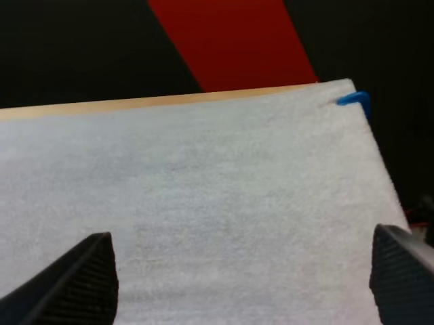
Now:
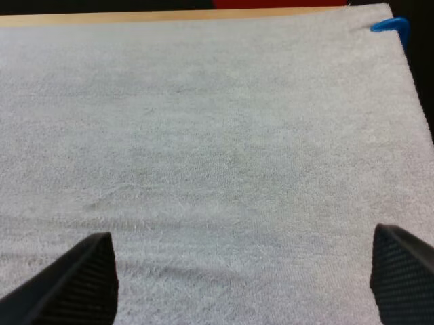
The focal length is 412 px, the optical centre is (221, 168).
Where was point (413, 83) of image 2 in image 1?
[378, 149]
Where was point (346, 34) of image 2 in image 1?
[316, 109]
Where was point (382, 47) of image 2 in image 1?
[347, 119]
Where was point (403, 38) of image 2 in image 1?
[365, 109]
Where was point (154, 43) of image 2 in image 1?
[149, 127]
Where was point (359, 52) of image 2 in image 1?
[328, 124]
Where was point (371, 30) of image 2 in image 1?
[337, 104]
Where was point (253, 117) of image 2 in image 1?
[242, 188]
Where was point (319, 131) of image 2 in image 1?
[299, 197]
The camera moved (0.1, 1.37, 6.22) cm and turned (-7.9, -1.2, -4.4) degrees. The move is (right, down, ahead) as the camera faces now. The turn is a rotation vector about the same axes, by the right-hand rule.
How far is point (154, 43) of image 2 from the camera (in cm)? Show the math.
In image 1: (149, 127)
Lens distortion: small
With the camera's turn undone = (149, 127) rotated by (7.9, 1.2, 4.4) degrees = (162, 63)
Shift in y = 63 − 43 = 20 px
Pixels from centre = 63 − 168 = -105 px
Depth = (focal length × move down − pixels from centre × move ahead) / shift = (412 × 1.37 − (-105) × 6.22) / 20 = (564.44 − (-653.1)) / 20 = 1217.54 / 20 = 60.9 cm
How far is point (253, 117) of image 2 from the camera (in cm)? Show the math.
In image 1: (242, 188)
Lens distortion: small
With the camera's turn undone = (242, 188) rotated by (7.9, 1.2, 4.4) degrees = (251, 133)
Shift in y = 133 − 117 = 16 px
Pixels from centre = 133 − 168 = -35 px
Depth = (focal length × move down − pixels from centre × move ahead) / shift = (412 × 1.37 − (-35) × 6.22) / 16 = (564.44 − (-217.7)) / 16 = 782.14 / 16 = 48.9 cm
